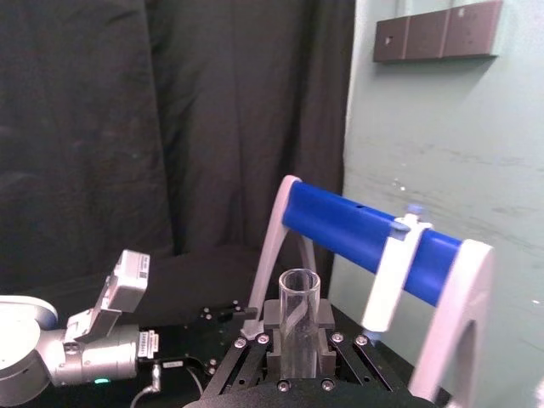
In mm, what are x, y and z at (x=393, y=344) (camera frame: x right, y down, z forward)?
(363, 415, 986)

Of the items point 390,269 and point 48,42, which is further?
point 48,42

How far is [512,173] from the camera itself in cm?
62.2

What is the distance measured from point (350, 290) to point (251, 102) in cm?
69.4

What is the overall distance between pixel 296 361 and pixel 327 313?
24 millimetres

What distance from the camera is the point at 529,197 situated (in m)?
0.61

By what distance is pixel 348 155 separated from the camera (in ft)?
3.16

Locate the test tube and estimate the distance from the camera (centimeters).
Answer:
(298, 318), 13.5 centimeters

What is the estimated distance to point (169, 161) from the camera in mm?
771

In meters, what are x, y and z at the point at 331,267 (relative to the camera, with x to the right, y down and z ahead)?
(0.206, 0.216, 1.153)

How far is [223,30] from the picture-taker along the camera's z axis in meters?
0.72

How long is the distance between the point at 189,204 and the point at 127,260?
54.6 centimetres

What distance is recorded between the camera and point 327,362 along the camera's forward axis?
0.13 m

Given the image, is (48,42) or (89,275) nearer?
(48,42)

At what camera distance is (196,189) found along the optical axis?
83.1cm

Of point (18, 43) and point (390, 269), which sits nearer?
point (390, 269)

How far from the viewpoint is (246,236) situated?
0.95m

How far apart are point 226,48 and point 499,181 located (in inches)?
24.57
